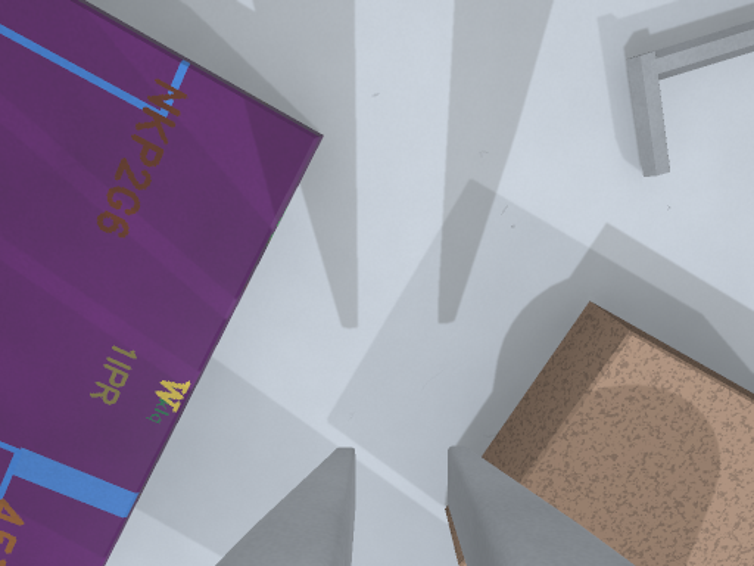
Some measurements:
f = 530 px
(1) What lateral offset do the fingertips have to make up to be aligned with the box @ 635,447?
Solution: 6.4 centimeters to the right
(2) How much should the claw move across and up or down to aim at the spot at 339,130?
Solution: 1.6 centimeters to the left / 8.8 centimeters up
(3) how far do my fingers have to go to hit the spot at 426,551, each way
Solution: 1.1 centimeters to the right / 4.6 centimeters down / 4.7 centimeters forward
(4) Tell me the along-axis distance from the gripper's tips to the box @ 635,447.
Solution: Roughly 1.1 centimeters
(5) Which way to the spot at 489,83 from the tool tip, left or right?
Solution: Right
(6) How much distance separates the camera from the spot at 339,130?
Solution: Roughly 13.9 centimeters
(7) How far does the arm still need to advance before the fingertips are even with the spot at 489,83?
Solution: Roughly 1.0 centimeters
